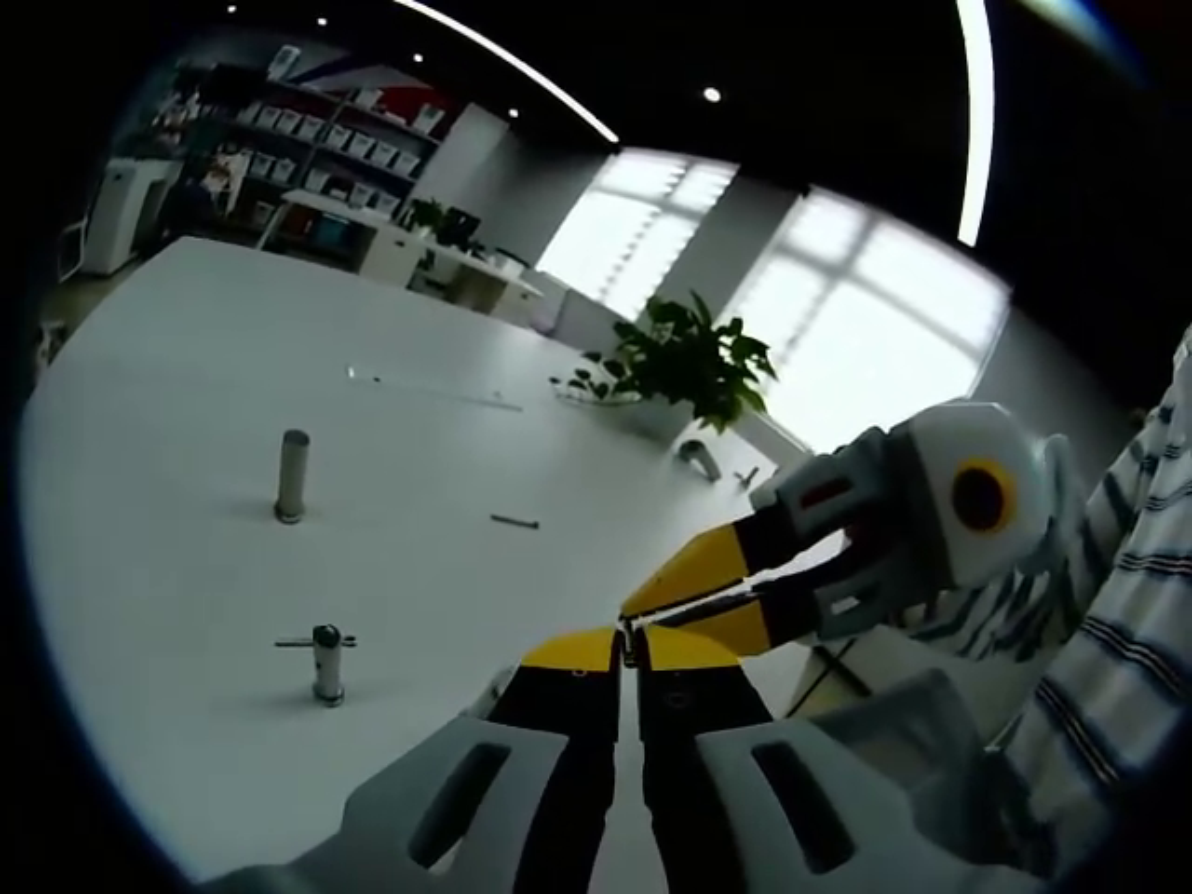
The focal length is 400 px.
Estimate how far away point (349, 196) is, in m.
2.971
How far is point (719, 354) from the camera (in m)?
0.913
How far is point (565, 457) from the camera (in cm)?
57.4
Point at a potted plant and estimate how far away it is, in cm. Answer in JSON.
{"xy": [704, 367], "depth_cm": 91.1}
